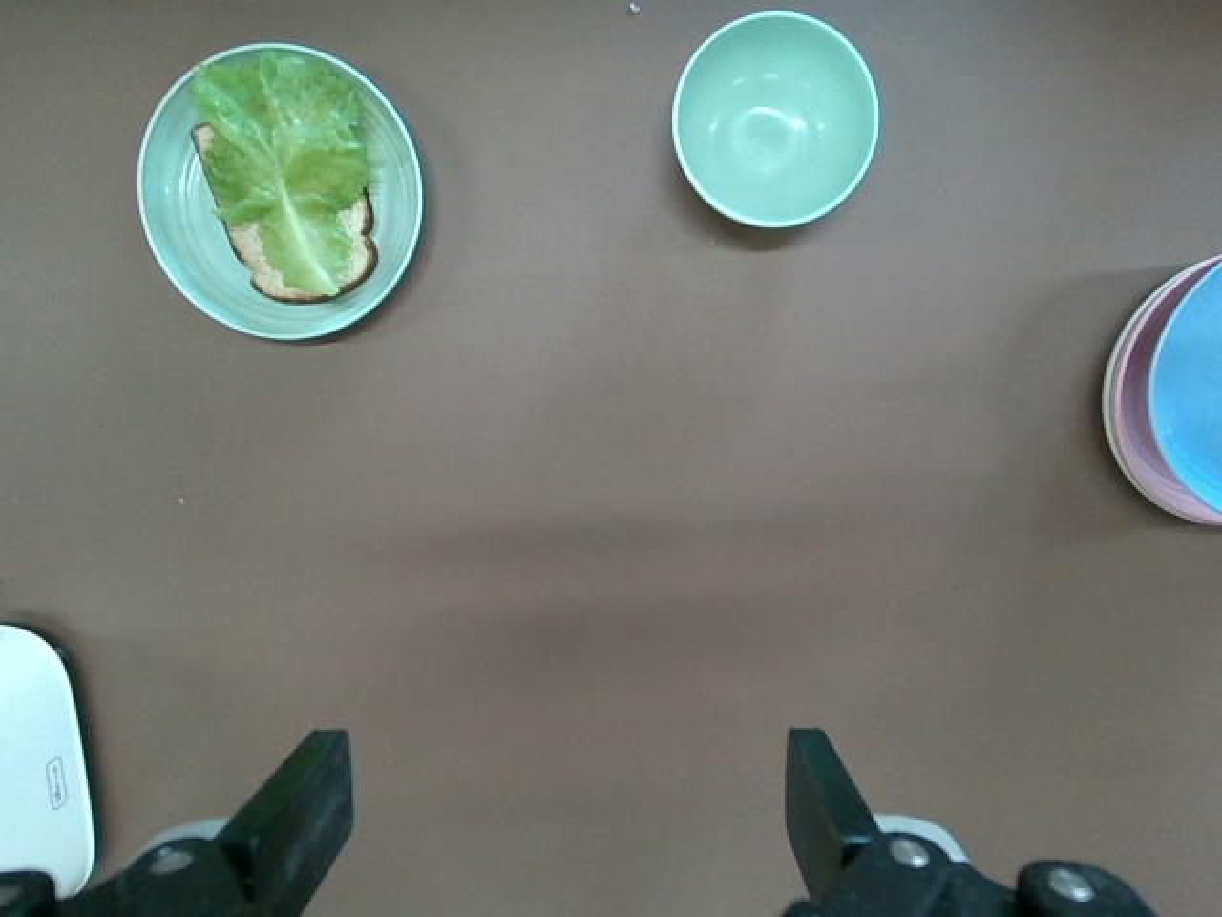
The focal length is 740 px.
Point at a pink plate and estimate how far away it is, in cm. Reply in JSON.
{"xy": [1135, 409], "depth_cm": 51.7}
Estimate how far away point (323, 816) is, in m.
0.136
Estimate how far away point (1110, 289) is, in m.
0.541
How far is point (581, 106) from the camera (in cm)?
52.7
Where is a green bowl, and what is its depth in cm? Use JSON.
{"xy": [776, 119], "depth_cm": 51.2}
